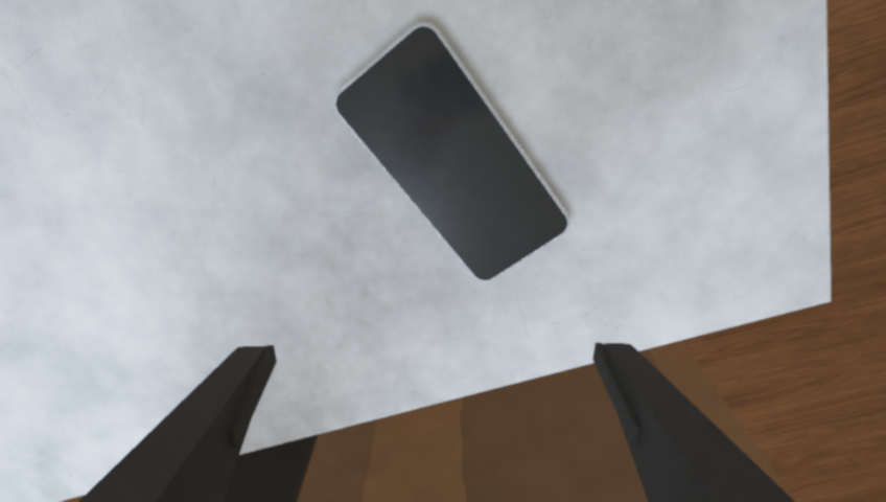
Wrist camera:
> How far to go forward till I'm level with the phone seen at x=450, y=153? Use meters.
The phone seen at x=450, y=153: 0.192m.
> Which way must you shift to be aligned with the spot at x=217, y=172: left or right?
Left.
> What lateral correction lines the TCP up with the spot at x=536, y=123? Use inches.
About 2.4in right, I think.
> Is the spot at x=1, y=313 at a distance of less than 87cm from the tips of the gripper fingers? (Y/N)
Y
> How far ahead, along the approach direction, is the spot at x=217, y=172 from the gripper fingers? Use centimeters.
Close to 20.5cm.
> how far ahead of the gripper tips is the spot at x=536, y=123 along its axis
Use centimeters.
About 19.9cm along the axis.
